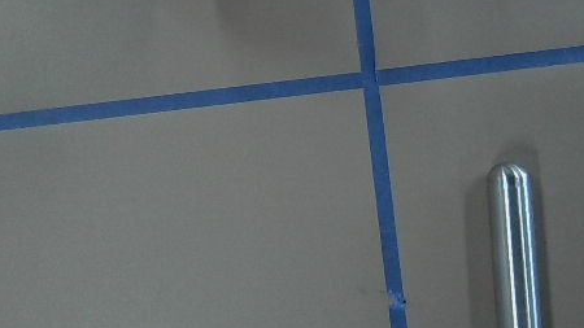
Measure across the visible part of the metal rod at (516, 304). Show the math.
Physical size ≈ 2.4 cm
Opposite edges: (497, 306), (540, 303)
Size in pixels = √((540 - 497)² + (306 - 303)²) = 43 px
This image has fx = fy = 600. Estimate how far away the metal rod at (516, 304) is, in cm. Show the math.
Distance = focal length × physical size / size in pixels = 600 × 2.4 / 43 = 33.5 cm
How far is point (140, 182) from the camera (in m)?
0.368
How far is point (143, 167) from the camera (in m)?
0.368
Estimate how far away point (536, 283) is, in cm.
35.2
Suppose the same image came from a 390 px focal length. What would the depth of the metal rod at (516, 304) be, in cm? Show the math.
Distance = focal length × physical size / size in pixels = 390 × 2.4 / 43 = 21.8 cm
